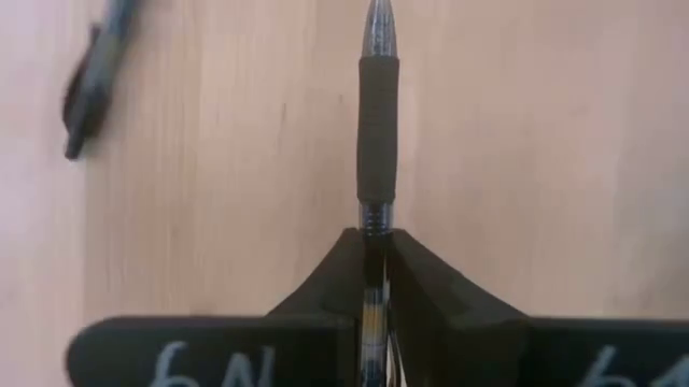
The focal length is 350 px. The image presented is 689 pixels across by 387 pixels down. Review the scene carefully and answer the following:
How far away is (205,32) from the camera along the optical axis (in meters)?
0.15

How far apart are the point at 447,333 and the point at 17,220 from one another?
0.599ft

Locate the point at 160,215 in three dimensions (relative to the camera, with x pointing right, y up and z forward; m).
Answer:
(-0.080, -0.010, 0.152)

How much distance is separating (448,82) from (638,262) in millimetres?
122

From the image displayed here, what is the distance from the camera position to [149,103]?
0.15 meters

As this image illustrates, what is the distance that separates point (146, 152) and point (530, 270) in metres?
0.18

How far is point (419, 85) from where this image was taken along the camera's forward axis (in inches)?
6.00

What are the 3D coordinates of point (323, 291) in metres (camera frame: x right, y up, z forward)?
(-0.004, -0.018, 0.064)

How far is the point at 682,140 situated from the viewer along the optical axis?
158 mm

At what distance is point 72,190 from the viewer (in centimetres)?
15.0

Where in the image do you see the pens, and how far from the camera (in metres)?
(378, 108), 0.087 metres

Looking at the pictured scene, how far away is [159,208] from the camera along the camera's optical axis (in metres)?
0.15

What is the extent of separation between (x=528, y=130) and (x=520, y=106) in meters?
0.01

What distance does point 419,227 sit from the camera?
15.6 centimetres

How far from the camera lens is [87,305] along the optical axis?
0.500 feet
